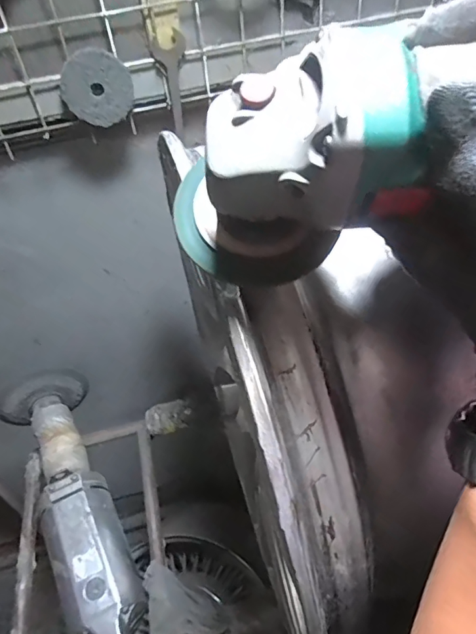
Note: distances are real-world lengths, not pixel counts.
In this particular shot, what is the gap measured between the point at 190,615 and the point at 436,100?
0.581 metres

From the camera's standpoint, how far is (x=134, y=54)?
0.568 meters

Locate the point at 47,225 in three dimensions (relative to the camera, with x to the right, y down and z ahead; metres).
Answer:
(-0.302, -0.145, 0.713)

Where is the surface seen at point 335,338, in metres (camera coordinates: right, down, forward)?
(0.064, 0.014, 0.294)

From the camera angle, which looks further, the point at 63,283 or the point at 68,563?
the point at 63,283

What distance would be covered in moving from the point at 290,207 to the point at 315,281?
0.303ft

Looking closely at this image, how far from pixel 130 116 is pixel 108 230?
0.205 m

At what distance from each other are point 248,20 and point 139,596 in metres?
0.723

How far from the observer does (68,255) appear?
2.465 feet

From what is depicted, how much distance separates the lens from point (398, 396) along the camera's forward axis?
0.966 feet

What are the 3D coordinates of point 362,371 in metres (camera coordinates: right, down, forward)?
(0.081, 0.035, 0.294)

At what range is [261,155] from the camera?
196 mm

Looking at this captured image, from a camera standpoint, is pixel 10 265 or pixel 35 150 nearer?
pixel 35 150

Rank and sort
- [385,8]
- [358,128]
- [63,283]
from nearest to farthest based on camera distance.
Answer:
[358,128] < [385,8] < [63,283]

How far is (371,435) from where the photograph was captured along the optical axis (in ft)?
0.954

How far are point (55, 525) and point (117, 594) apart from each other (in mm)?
117

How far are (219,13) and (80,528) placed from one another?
66.8 centimetres

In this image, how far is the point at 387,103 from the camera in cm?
17.6

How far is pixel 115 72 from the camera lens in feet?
1.804

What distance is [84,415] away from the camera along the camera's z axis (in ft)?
3.450

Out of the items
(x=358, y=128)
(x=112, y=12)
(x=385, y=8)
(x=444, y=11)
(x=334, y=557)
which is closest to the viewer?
(x=358, y=128)

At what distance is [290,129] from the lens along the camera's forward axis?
19.1 centimetres

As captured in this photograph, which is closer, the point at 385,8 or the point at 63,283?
the point at 385,8
